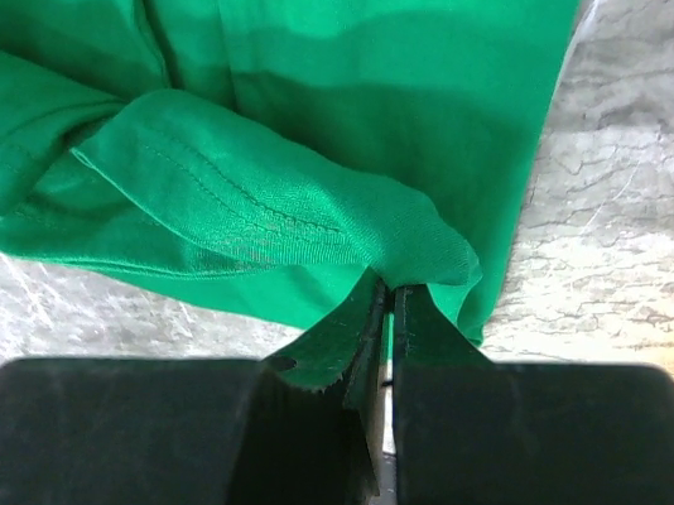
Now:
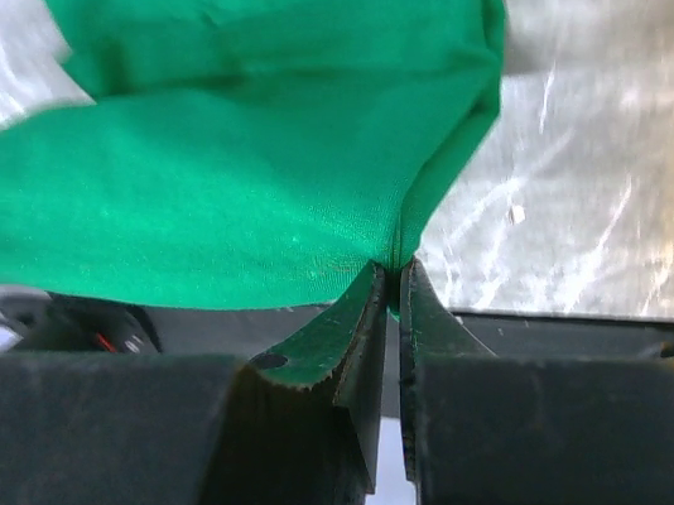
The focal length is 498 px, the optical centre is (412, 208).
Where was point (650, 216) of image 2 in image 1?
hidden
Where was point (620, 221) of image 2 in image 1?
hidden
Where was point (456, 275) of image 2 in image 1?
hidden
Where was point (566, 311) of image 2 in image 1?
hidden
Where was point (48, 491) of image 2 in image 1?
on the gripper
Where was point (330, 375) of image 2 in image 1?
on the gripper
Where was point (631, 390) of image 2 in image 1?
on the gripper
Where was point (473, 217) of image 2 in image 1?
hidden
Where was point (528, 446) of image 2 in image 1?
on the gripper
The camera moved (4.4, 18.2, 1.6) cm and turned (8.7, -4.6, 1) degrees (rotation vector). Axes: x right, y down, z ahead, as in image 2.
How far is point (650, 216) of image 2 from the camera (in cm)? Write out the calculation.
In image 1: hidden, so can't triangulate
Depth by eye: about 24.1 cm
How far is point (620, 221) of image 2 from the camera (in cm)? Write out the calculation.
In image 1: hidden, so can't triangulate
Depth by eye: about 24.7 cm
